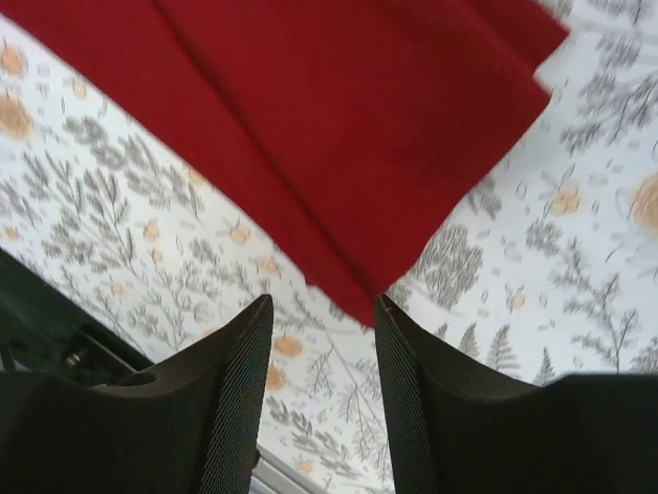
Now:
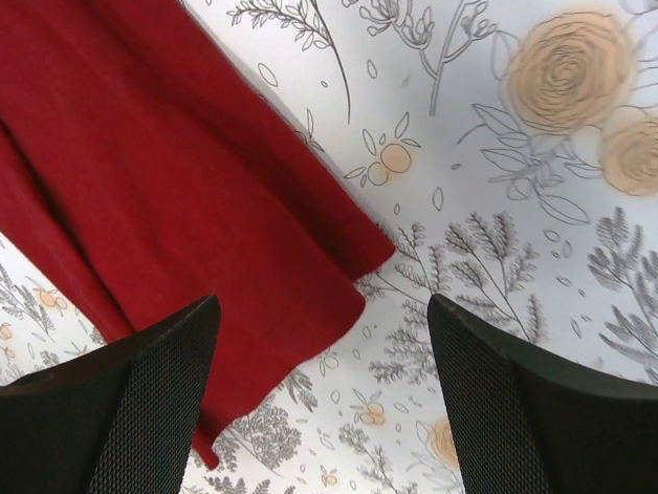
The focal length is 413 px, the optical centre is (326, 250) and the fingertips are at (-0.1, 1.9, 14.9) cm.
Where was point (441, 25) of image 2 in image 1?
out of view
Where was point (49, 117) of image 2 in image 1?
out of view
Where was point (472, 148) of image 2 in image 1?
out of view
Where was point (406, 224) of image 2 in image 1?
out of view
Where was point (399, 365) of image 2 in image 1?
[594, 126]
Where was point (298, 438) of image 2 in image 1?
[478, 259]
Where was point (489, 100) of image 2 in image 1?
out of view
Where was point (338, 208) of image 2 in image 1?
out of view
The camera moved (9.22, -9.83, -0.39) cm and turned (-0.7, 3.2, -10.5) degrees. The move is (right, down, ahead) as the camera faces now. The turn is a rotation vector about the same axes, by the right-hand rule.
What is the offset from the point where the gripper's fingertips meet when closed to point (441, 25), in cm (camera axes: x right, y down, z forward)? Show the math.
In image 1: out of view, so can't triangulate
Depth: about 14.5 cm
Right of the camera = (x - centre x) * depth / focal length = (441 - 326) * 14.5 / 413 = 4.0 cm
Down from the camera = (y - centre y) * depth / focal length = (25 - 250) * 14.5 / 413 = -7.9 cm
Offset = (right, down, depth) - fingertips = (4.0, -7.9, 14.5) - (-0.1, 1.9, 14.9) = (4.1, -9.8, -0.4) cm
Between the fingers? no
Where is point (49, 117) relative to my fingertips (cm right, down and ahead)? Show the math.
In image 1: out of view, so can't triangulate
Depth: about 20.0 cm
Right of the camera: about -13.6 cm
Down from the camera: about -6.5 cm
Offset = (right, down, depth) - fingertips = (-13.6, -6.5, 20.0) - (-0.1, 1.9, 14.9) = (-13.5, -8.4, 5.1) cm
Between the fingers? no
